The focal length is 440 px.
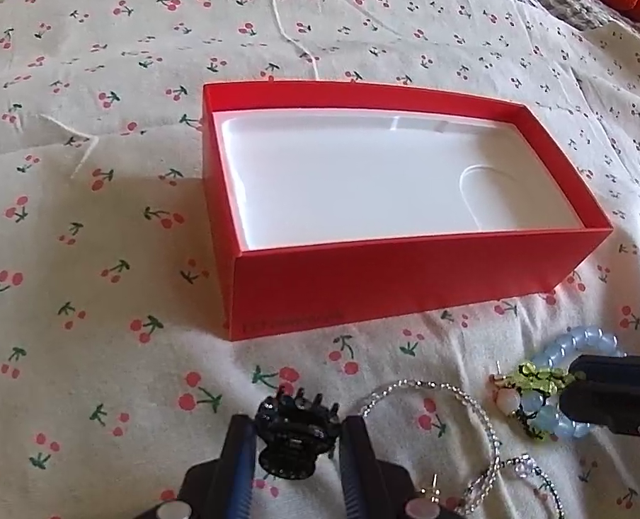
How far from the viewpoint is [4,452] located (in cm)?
11.7

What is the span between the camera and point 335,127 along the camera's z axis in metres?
0.193

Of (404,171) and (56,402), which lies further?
(404,171)

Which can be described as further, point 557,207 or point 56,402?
point 557,207

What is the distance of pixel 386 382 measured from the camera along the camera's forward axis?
0.167 metres

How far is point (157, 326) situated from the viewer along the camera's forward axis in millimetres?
153

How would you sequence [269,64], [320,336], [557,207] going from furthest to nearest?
[269,64] → [557,207] → [320,336]

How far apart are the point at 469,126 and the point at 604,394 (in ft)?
0.483

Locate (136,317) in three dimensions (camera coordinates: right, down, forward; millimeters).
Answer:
(-69, 21, 153)

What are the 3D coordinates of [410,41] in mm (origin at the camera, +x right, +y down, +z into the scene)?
(79, -191, 339)

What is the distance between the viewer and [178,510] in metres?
0.070

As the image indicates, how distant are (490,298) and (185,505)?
17.1cm

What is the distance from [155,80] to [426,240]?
7.29 inches

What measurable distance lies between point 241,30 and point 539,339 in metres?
0.287

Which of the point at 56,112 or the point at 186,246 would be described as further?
the point at 56,112

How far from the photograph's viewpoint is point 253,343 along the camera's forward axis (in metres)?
0.165

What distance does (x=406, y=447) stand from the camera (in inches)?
6.16

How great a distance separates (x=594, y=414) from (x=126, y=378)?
0.581 feet

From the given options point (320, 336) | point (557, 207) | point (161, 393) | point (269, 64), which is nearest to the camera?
point (161, 393)

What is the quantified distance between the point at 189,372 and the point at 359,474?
0.083m

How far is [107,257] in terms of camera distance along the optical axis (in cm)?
16.5

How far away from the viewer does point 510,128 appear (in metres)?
0.227

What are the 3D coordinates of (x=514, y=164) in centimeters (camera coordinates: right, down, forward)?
(10.3, -5.3, 21.4)
